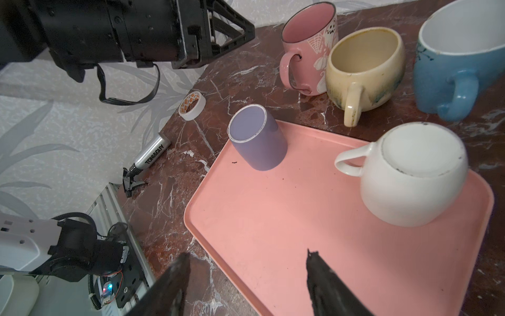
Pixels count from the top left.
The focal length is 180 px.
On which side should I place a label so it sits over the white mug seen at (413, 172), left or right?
right

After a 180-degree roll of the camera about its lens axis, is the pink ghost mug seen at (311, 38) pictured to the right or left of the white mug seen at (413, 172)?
right

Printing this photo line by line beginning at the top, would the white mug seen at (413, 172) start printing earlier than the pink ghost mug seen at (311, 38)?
no

